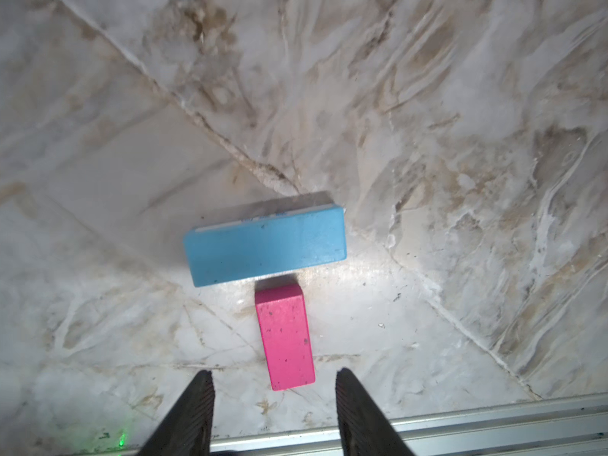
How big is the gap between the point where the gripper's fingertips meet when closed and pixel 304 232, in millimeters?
68

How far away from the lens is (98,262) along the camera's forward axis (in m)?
0.13

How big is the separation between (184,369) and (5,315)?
0.11 m

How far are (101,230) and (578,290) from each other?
1.031ft

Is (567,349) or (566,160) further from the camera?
(567,349)

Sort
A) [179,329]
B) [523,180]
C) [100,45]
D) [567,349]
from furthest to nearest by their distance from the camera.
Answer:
[567,349] > [523,180] > [179,329] > [100,45]

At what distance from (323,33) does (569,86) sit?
0.464 feet

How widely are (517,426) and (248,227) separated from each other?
0.27 m

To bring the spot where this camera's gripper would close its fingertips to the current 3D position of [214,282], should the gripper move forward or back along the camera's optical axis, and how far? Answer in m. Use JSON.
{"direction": "forward", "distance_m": 0.041}

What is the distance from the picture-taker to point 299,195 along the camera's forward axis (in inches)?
5.79

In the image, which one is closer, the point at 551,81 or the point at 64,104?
the point at 64,104

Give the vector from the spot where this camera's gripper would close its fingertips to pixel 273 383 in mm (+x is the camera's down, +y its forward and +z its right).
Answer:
(38, 63, -9)

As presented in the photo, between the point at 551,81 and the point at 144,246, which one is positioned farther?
the point at 551,81

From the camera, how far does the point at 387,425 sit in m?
0.07

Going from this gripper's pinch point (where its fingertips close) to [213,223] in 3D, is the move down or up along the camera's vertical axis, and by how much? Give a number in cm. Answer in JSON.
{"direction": "up", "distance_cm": 5.6}

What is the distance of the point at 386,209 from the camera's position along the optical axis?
6.26 inches

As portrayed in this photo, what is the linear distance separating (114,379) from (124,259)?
79 millimetres

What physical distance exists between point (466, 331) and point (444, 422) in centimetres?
7.8

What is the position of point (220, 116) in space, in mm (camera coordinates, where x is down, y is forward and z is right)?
(-54, 129, -44)

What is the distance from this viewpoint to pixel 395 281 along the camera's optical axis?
0.17m

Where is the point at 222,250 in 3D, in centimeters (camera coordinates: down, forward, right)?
(1.1, 13.1, -4.4)

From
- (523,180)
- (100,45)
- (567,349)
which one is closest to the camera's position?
(100,45)

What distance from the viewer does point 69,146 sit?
0.12 m

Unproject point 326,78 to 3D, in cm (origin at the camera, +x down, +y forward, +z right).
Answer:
(-7.2, 13.6, 1.1)

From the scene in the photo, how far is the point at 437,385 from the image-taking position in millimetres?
201

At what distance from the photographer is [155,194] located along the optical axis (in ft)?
0.43

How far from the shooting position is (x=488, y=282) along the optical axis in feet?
0.61
